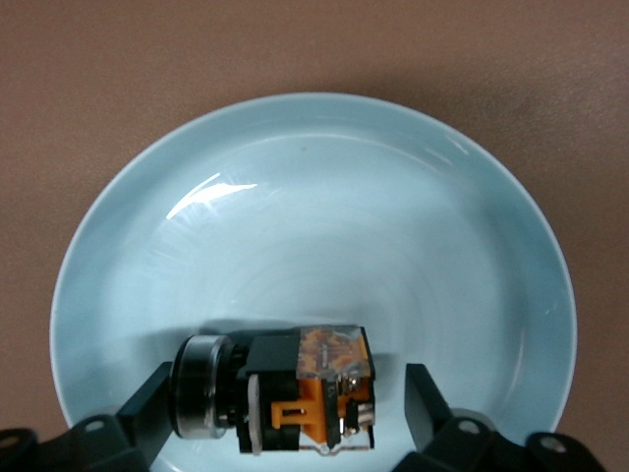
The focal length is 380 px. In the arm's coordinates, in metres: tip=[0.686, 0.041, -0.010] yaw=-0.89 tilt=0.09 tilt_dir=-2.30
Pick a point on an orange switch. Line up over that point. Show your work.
Orange switch: pixel (305, 394)
Where the gripper would land: (293, 384)
Error right in the picture ≈ 0.006 m
Error up in the picture ≈ 0.021 m (as if seen from straight overhead; perspective puts the point's pixel below the landing spot)
Picture right, in the arm's axes = (cos(yaw), sin(yaw)) = (cos(-0.89), sin(-0.89)) = (0.629, -0.777)
Picture up, in the arm's axes = (-sin(yaw), cos(yaw)) = (0.777, 0.629)
Move = error right × picture right + error up × picture up = 0.006 × (0.629, -0.777) + 0.021 × (0.777, 0.629) = (0.020, 0.009) m
Target = tip + move = (0.686, 0.041) + (0.020, 0.009) = (0.706, 0.050) m
Distance to move = √(0.020² + 0.009²) = 0.022 m
Lined up already (within 0.02 m)? 0.022 ≥ 0.02, so no
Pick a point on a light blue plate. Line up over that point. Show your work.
Light blue plate: pixel (323, 216)
Where the gripper would land: (293, 384)
Error right in the picture ≈ 0.014 m
Error up in the picture ≈ 0.073 m
Picture right, in the arm's axes = (cos(yaw), sin(yaw)) = (cos(-0.89), sin(-0.89)) = (0.629, -0.777)
Picture up, in the arm's axes = (-sin(yaw), cos(yaw)) = (0.777, 0.629)
Move = error right × picture right + error up × picture up = 0.014 × (0.629, -0.777) + 0.073 × (0.777, 0.629) = (0.066, 0.035) m
Target = tip + move = (0.686, 0.041) + (0.066, 0.035) = (0.752, 0.076) m
Distance to move = √(0.066² + 0.035²) = 0.075 m
Lined up already (within 0.02 m)? 0.075 ≥ 0.02, so no
